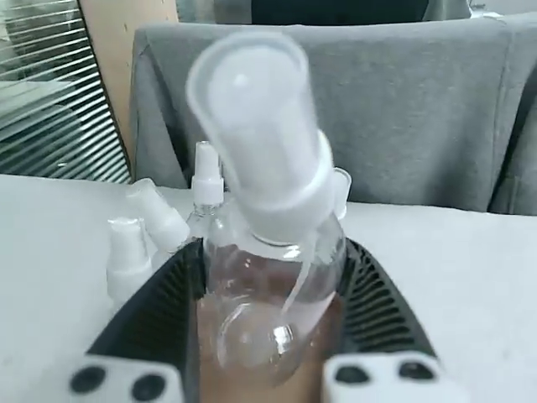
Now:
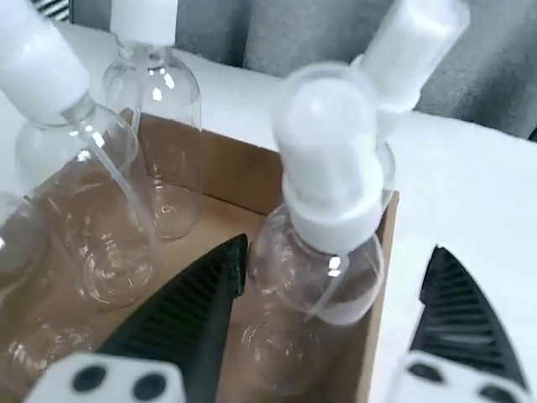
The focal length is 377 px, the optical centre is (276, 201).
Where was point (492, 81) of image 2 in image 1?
[442, 175]
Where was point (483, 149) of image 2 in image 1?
[452, 223]
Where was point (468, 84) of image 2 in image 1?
[425, 179]
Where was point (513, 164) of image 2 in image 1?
[477, 231]
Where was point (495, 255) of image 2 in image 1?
[468, 302]
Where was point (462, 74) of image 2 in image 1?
[418, 174]
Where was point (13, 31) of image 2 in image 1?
[160, 216]
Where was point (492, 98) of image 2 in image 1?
[446, 186]
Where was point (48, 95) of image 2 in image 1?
[172, 241]
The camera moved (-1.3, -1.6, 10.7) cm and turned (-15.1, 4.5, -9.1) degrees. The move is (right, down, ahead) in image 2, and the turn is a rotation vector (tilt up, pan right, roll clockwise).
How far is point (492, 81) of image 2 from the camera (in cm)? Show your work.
Same point in image 1: (442, 175)
Lens distortion: small
Corrected for the turn = (442, 175) rotated by (15.1, -4.5, 9.1) degrees = (424, 99)
Parallax in x = 424 - 492 = -68 px
Pixels from centre = 424 - 276 = 148 px
Depth = (focal length * move right - pixels from centre * move ahead) / parallax = (377 * (-1.3) - 148 * 10.7) / (-68) = (-490.1 - 1583.6) / (-68) = -2073.7 / (-68) = 30.5 cm
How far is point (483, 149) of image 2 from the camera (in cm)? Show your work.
Same point in image 1: (452, 223)
Lens distortion: small
Corrected for the turn = (452, 223) rotated by (15.1, -4.5, 9.1) degrees = (421, 149)
Parallax in x = 421 - 483 = -62 px
Pixels from centre = 421 - 276 = 145 px
Depth = (focal length * move right - pixels from centre * move ahead) / parallax = (377 * (-1.3) - 145 * 10.7) / (-62) = (-490.1 - 1551.5) / (-62) = -2041.6 / (-62) = 32.9 cm
